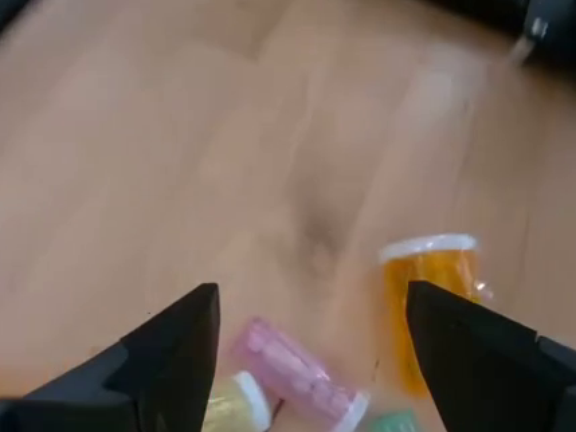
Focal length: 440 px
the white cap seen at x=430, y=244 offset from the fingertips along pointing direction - 4.9 in
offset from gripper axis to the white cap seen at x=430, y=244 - right: 2.8 in and down: 1.3 in
